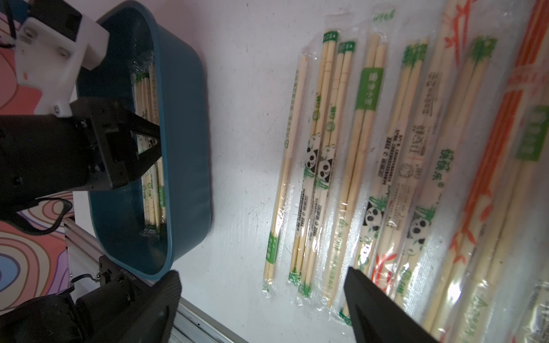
How far must I translate sideways so my jaws align with the shallow teal-blue plastic storage box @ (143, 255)? Report lengths in centimeters. Answer: left by 15.2
How much more must the gripper move forward for its fingers to be level with the shallow teal-blue plastic storage box? Report lengths in centimeters. Just the number. Answer: 10.3
